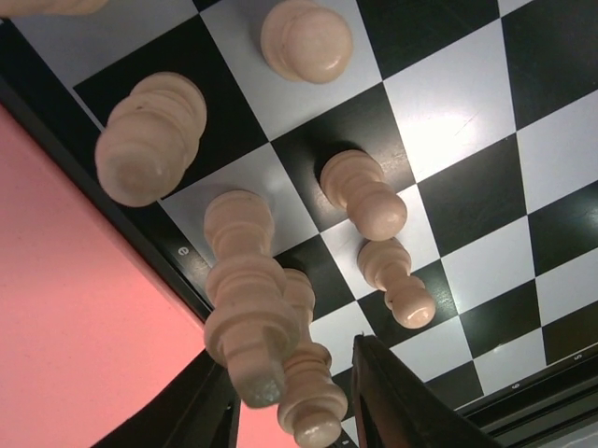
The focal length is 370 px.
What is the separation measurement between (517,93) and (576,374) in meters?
0.205

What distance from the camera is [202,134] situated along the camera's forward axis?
88mm

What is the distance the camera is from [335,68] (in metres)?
0.060

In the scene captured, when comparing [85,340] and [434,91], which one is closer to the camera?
[434,91]

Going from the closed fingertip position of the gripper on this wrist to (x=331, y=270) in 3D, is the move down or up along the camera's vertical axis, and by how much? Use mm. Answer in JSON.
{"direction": "up", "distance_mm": 20}

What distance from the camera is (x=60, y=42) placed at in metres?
0.074

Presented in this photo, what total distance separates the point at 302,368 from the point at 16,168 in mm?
91

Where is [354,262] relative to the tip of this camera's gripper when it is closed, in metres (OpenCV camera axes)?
(0.018, -0.023, 0.022)

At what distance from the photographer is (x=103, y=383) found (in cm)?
14.0

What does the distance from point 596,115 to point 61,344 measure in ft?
0.615

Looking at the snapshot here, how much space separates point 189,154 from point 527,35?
0.089m

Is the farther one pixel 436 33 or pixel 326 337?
pixel 326 337

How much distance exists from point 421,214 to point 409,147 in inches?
0.89

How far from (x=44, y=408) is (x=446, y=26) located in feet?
0.614

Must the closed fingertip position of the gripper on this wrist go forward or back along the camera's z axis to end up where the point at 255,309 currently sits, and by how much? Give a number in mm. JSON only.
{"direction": "back", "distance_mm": 36}

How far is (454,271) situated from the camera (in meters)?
0.127

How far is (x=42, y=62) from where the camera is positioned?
7.5 centimetres

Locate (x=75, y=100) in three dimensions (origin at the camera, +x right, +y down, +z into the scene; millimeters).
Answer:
(-48, -28, 79)

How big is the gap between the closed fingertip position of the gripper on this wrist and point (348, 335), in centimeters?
4.3

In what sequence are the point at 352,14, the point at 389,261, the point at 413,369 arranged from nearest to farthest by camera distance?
the point at 352,14, the point at 389,261, the point at 413,369

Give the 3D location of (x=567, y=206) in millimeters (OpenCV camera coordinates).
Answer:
(92, -7, 122)

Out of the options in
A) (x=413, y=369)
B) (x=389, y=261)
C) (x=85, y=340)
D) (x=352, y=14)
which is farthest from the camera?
(x=413, y=369)

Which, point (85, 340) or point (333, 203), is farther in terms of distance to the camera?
point (85, 340)

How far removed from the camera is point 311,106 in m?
0.090

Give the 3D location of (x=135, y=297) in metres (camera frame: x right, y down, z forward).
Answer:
(-0.054, 0.024, 0.123)

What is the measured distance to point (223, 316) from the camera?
59 millimetres

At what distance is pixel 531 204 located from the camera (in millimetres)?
118
